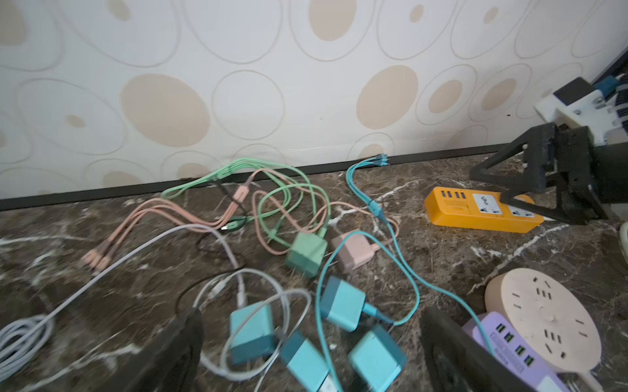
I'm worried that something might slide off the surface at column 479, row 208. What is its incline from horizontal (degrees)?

2

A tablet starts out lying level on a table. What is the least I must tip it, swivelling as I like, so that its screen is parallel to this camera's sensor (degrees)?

37

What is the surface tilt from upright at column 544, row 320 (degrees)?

89

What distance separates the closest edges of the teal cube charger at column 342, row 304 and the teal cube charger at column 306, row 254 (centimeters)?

1.7

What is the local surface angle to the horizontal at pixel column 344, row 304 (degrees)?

4

